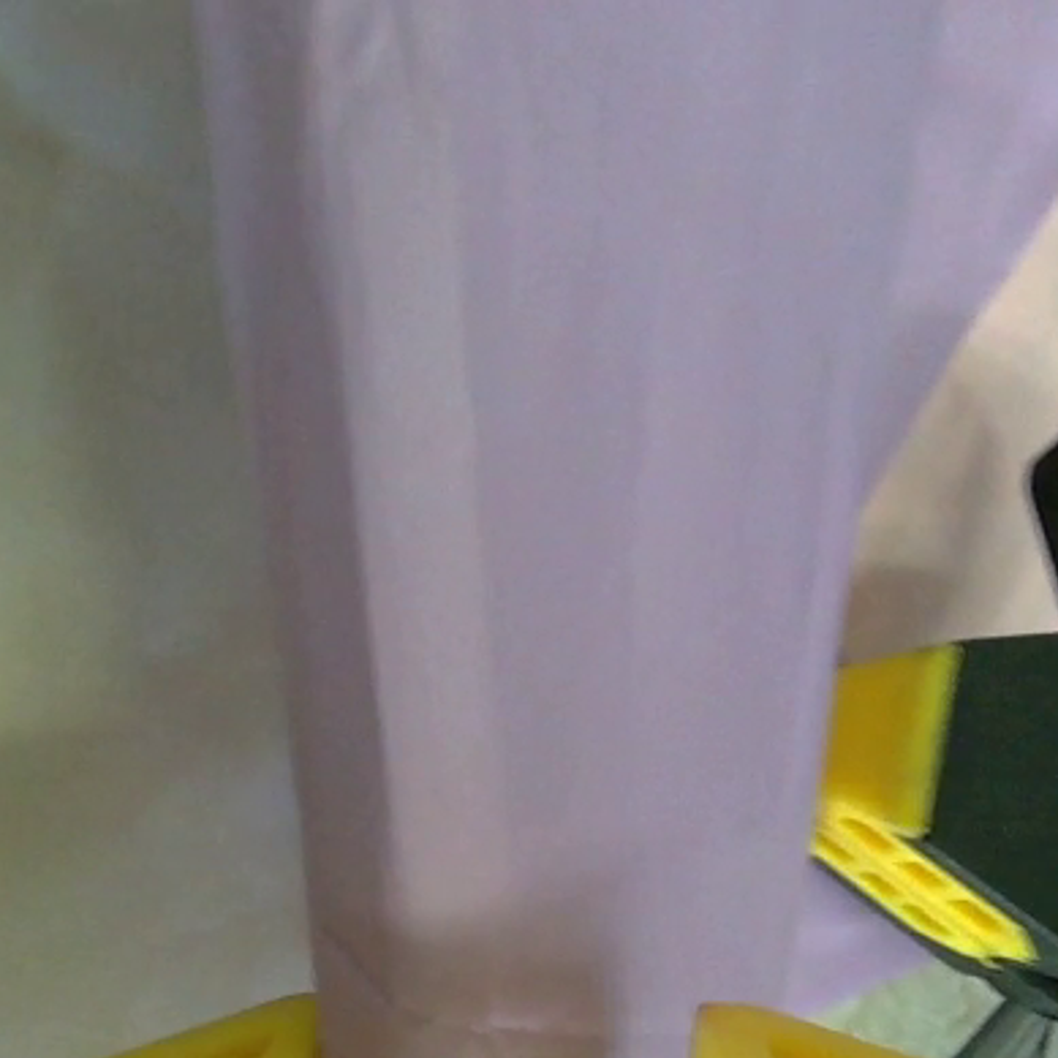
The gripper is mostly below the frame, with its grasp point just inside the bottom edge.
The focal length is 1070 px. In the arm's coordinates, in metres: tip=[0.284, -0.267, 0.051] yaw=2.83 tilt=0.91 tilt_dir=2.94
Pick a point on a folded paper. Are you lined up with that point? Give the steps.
Folded paper: at (561, 545)
Going straight down, the gripper lands at: (250, 902)
Gap right in the image ~ 0.052 m
Gap up in the image ~ 0.030 m
Image right, in the arm's axes = (cos(yaw), sin(yaw)) = (cos(2.83), sin(2.83)) = (-0.952, 0.307)
Image up, in the arm's axes = (-sin(yaw), cos(yaw)) = (-0.307, -0.952)
Move = gap right * image right + gap up * image up = 0.052 * (-0.952, 0.307) + 0.030 * (-0.307, -0.952) = (-0.059, -0.013) m
New position = tip + move = (0.284, -0.267) + (-0.059, -0.013) = (0.225, -0.280) m
Distance to move = sqrt((-0.059)**2 + (-0.013)**2) = 0.060 m
Lined up (within 0.02 m)? 0.060 >= 0.02, so no
